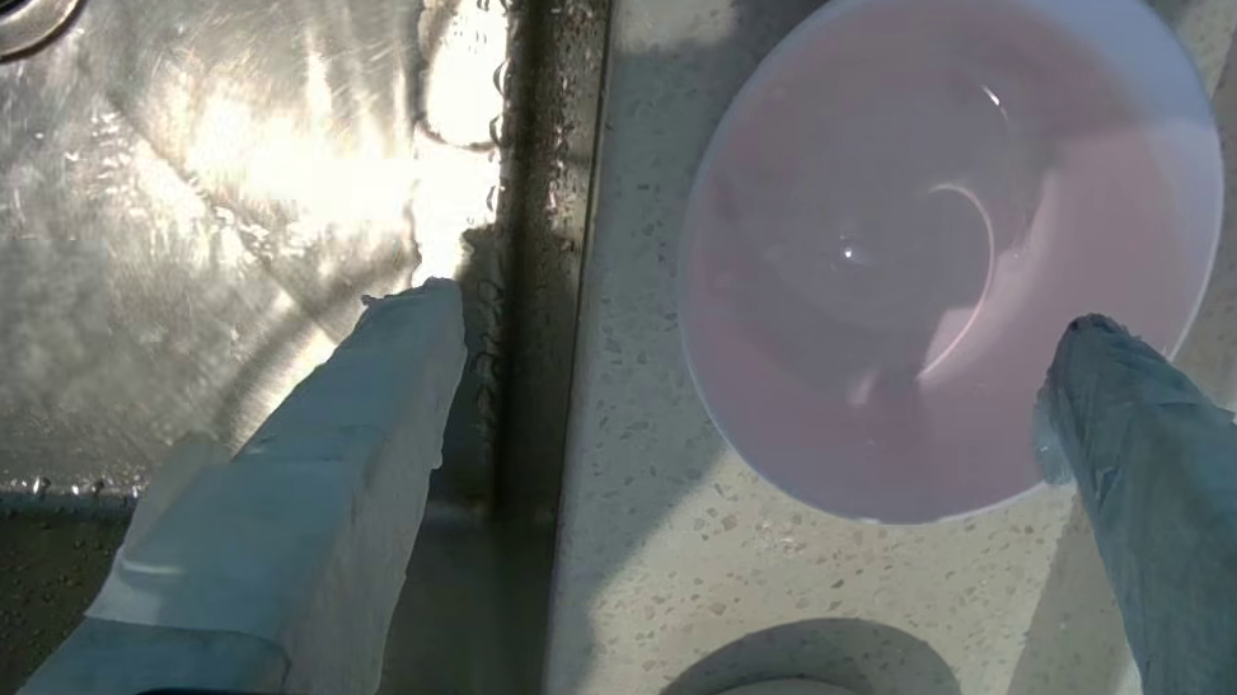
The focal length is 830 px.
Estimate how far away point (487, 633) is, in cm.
37.1
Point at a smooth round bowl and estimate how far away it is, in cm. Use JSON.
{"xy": [957, 192], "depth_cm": 20.8}
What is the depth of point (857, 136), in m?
0.199
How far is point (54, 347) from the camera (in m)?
0.391
